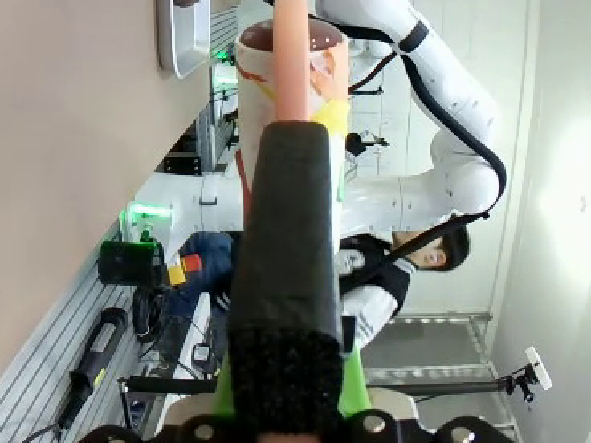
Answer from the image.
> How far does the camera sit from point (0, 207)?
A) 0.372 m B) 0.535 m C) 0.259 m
A
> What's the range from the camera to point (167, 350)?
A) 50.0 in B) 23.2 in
A
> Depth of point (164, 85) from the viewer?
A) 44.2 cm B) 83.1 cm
B
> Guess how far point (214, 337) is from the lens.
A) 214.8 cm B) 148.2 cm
B
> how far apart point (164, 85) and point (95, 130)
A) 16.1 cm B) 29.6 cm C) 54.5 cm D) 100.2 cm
B
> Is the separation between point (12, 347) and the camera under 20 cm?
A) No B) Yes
A
